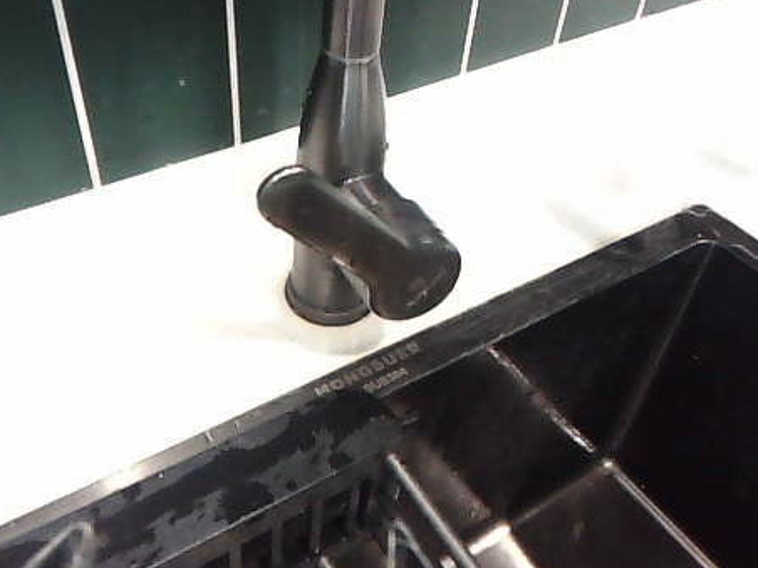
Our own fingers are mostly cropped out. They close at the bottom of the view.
Prompt: For alignment with the faucet at [371, 250], what lateral step should the arm take, in centimeters?
Response: right: 2.9

Prompt: Would the hand remain short of the faucet at [371, 250] following a 45 cm forward move along its axis? Yes or no?
Response: No.

